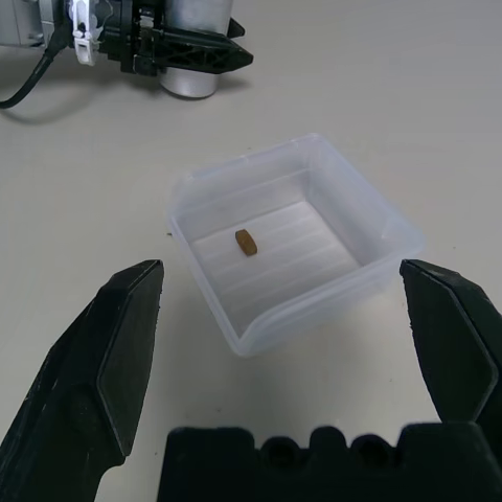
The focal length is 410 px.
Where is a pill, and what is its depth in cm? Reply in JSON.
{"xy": [247, 242], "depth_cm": 21.7}
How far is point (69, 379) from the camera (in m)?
0.074
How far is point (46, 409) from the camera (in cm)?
6.9
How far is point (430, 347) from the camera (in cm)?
10.4
